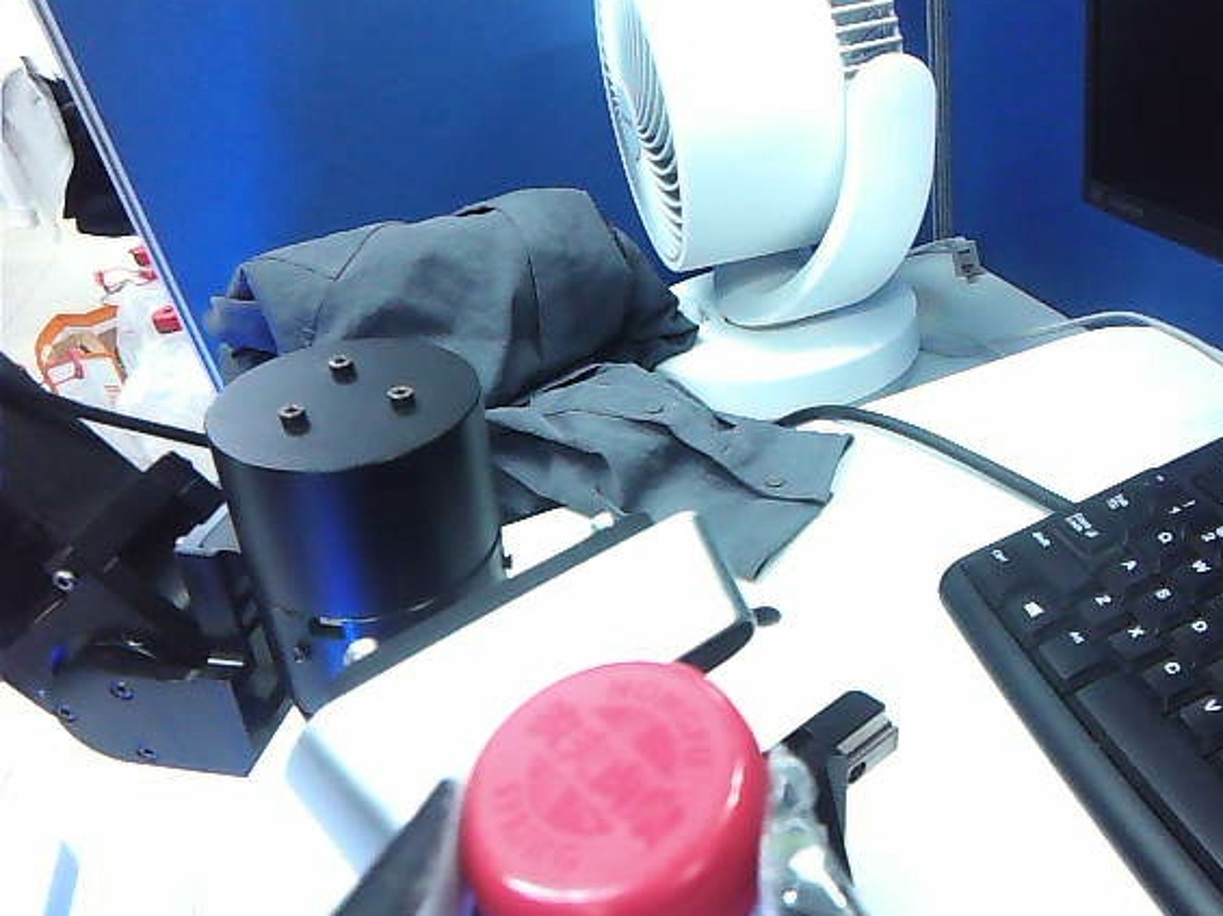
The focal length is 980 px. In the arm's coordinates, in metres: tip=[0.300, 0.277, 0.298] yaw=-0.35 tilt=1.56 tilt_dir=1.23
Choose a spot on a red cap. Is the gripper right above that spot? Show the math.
Red cap: at (617, 789)
Where the gripper would land: (613, 800)
Error right in the picture ≈ 0.001 m
Error up in the picture ≈ -0.003 m
Picture right, in the arm's axes = (cos(yaw), sin(yaw)) = (cos(-0.35), sin(-0.35)) = (0.939, -0.343)
Picture up, in the arm's axes = (-sin(yaw), cos(yaw)) = (0.343, 0.939)
Move = error right × picture right + error up × picture up = 0.001 × (0.939, -0.343) + (-0.003) × (0.343, 0.939) = (0.000, -0.003) m
Target = tip + move = (0.300, 0.277) + (0.000, -0.003) = (0.300, 0.274) m
Distance to move = √(0.000² + (-0.003)²) = 0.003 m
Lined up (within 0.02 m)? 0.003 < 0.02, so yes
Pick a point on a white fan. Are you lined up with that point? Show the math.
White fan: at (758, 141)
Where the gripper would land: (613, 800)
Error right in the picture ≈ 0.016 m
Error up in the picture ≈ 0.444 m
Picture right, in the arm's axes = (cos(yaw), sin(yaw)) = (cos(-0.35), sin(-0.35)) = (0.939, -0.343)
Picture up, in the arm's axes = (-sin(yaw), cos(yaw)) = (0.343, 0.939)
Move = error right × picture right + error up × picture up = 0.016 × (0.939, -0.343) + 0.444 × (0.343, 0.939) = (0.167, 0.411) m
Target = tip + move = (0.300, 0.277) + (0.167, 0.411) = (0.467, 0.688) m
Distance to move = √(0.167² + 0.411²) = 0.444 m
Lined up (within 0.02 m)? 0.444 ≥ 0.02, so no
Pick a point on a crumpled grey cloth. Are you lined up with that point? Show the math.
Crumpled grey cloth: at (501, 315)
Where the gripper would land: (613, 800)
Error right in the picture ≈ -0.128 m
Error up in the picture ≈ 0.403 m
Picture right, in the arm's axes = (cos(yaw), sin(yaw)) = (cos(-0.35), sin(-0.35)) = (0.939, -0.343)
Picture up, in the arm's axes = (-sin(yaw), cos(yaw)) = (0.343, 0.939)
Move = error right × picture right + error up × picture up = -0.128 × (0.939, -0.343) + 0.403 × (0.343, 0.939) = (0.018, 0.422) m
Target = tip + move = (0.300, 0.277) + (0.018, 0.422) = (0.318, 0.699) m
Distance to move = √(0.018² + 0.422²) = 0.422 m
Lined up (within 0.02 m)? 0.422 ≥ 0.02, so no
